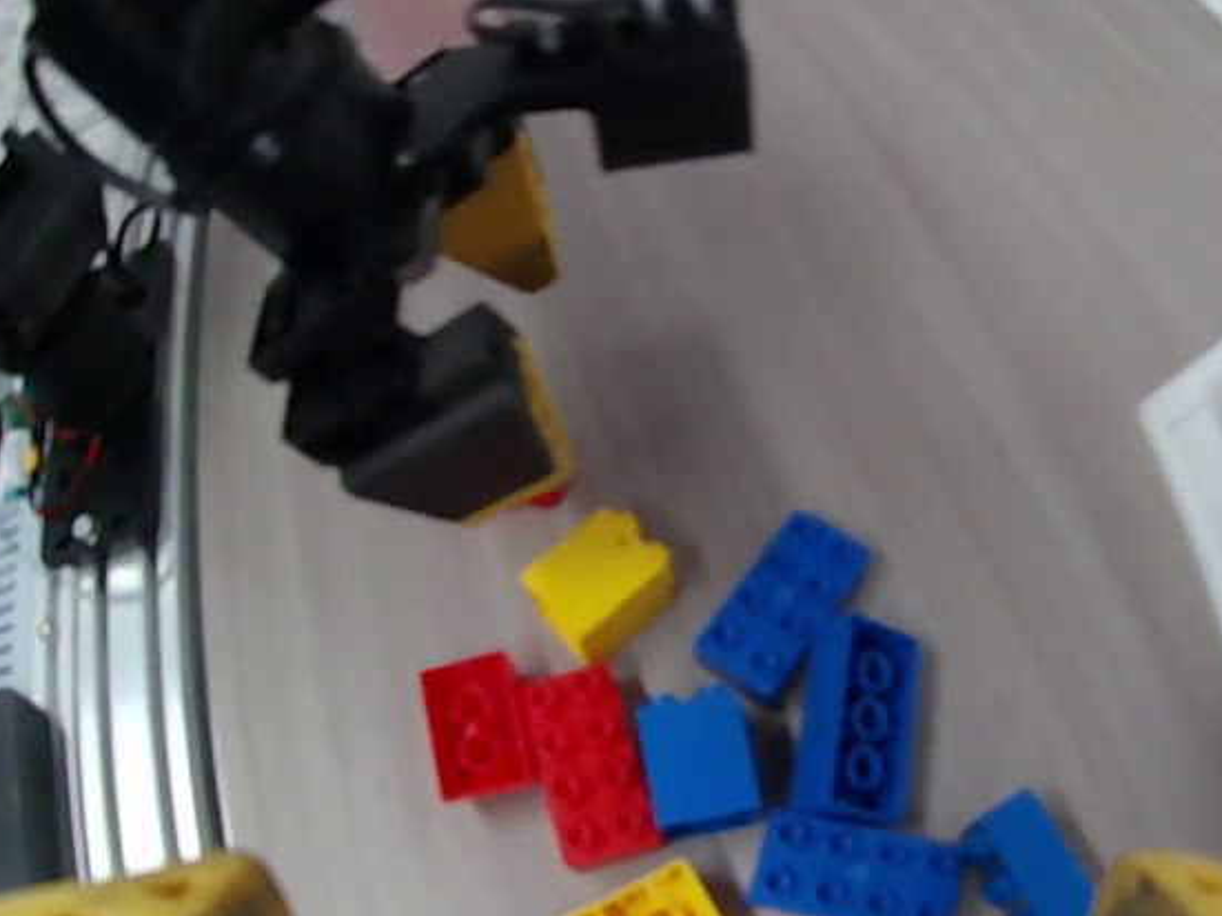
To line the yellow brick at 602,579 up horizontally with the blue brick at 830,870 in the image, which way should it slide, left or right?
right
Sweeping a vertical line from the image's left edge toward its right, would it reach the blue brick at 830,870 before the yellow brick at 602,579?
no
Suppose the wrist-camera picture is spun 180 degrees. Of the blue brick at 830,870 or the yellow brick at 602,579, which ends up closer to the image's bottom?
the yellow brick
